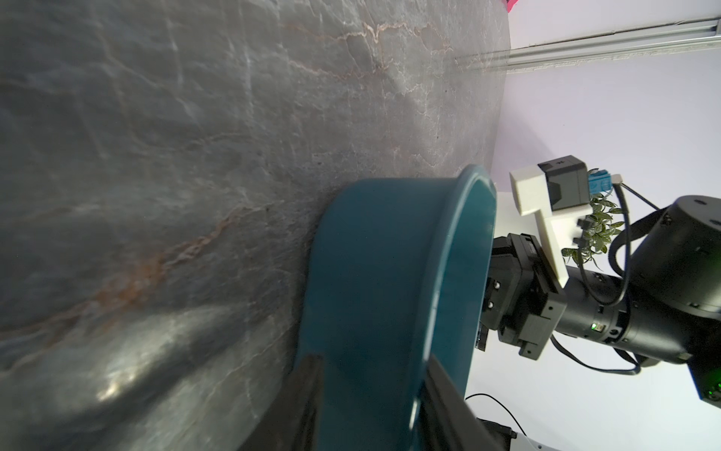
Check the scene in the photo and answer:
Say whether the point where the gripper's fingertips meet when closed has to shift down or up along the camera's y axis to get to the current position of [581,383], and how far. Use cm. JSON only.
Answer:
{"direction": "down", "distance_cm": 33.1}

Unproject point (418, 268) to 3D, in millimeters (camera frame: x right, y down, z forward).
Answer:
(20, 15, 90)

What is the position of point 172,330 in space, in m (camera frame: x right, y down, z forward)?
(-0.060, 0.032, 0.080)

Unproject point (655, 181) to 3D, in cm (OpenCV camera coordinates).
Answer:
(63.7, -8.4, 54.7)

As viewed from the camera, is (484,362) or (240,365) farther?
(484,362)

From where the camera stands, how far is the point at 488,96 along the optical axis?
1.450ft

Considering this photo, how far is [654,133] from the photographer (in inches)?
21.24

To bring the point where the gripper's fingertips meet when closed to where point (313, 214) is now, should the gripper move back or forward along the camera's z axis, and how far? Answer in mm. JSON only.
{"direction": "forward", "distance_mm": 30}

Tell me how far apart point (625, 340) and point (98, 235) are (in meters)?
0.305

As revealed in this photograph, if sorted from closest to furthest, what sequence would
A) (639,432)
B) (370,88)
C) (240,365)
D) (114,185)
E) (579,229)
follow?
(114,185) → (240,365) → (370,88) → (579,229) → (639,432)

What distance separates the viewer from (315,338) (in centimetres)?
11.0

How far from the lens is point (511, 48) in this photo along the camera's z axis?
0.615m

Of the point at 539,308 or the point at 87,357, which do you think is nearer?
the point at 87,357

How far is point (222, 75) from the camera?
8.1 centimetres

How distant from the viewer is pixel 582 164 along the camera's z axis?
0.549 feet

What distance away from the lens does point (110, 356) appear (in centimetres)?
6.9

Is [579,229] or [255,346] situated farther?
[579,229]

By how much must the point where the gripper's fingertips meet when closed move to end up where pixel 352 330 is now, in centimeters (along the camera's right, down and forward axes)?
(-0.4, -1.1, 0.3)

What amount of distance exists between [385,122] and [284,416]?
15.5 centimetres

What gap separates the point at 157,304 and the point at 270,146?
0.062 m

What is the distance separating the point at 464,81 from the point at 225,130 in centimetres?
31.4

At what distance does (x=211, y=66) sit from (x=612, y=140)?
0.801m

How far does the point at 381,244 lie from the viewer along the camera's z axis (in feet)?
0.332

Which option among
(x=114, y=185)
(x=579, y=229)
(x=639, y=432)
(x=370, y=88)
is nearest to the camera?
(x=114, y=185)

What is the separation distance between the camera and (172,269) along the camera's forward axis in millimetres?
78

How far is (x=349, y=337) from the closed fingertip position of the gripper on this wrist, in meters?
0.011
